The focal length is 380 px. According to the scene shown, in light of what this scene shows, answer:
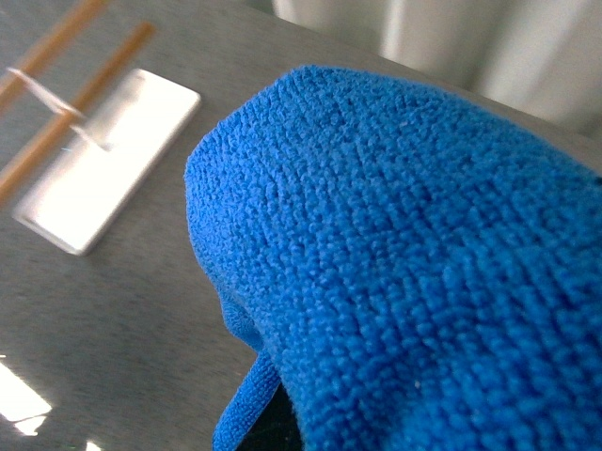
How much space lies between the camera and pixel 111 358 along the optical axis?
356 mm

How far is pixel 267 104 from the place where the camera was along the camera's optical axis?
3.10 inches

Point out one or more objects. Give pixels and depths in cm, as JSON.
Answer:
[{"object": "towel", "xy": [405, 272], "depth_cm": 6.1}]

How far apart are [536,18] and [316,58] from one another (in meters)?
0.237

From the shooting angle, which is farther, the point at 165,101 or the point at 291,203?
the point at 165,101

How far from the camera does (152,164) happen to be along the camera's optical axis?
16.65 inches

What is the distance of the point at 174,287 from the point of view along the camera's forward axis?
37.8 centimetres

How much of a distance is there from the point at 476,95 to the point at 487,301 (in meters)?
0.478

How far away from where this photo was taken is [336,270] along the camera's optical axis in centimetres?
6.2

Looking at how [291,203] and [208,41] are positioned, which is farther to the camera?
[208,41]

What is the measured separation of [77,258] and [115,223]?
0.170 ft

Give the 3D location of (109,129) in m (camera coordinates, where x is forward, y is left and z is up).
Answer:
(0.437, 0.225, 0.119)

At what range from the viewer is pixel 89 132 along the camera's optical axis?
1.428 feet

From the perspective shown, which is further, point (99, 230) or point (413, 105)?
point (99, 230)

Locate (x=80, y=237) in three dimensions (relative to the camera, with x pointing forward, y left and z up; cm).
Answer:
(39.5, 23.5, -0.7)

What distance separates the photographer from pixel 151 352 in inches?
14.06

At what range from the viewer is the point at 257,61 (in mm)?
469

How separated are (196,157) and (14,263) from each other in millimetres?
411
